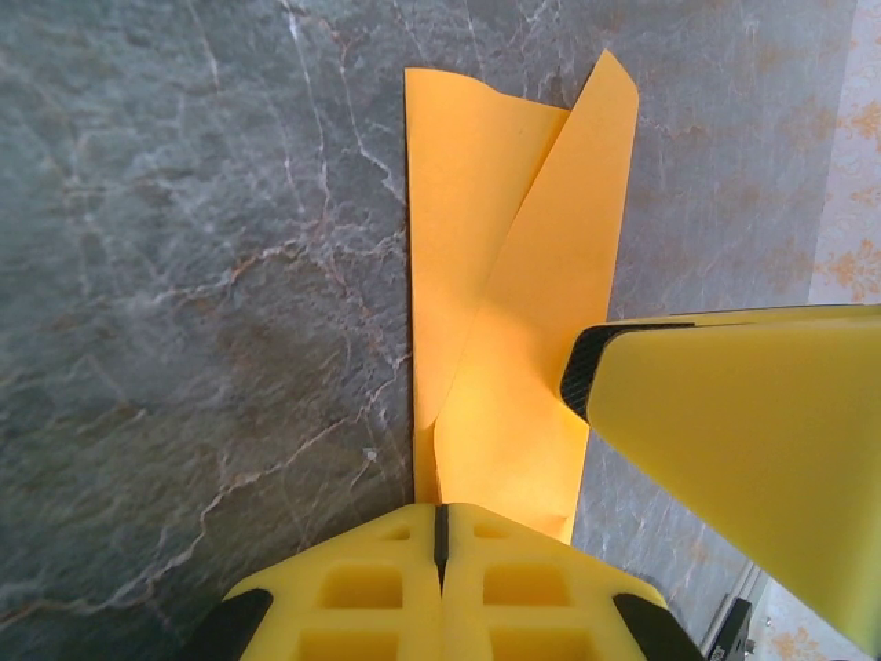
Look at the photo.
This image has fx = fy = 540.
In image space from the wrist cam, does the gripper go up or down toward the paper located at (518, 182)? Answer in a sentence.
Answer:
For the jaws to point directly at the paper located at (518, 182), the camera frame direction is up.
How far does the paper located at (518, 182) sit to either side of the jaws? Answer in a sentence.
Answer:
To line the gripper up with the paper located at (518, 182), it needs to move 0.6 in to the right.
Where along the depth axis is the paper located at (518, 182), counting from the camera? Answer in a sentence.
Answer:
The camera is separated from the paper located at (518, 182) by 4.1 in.
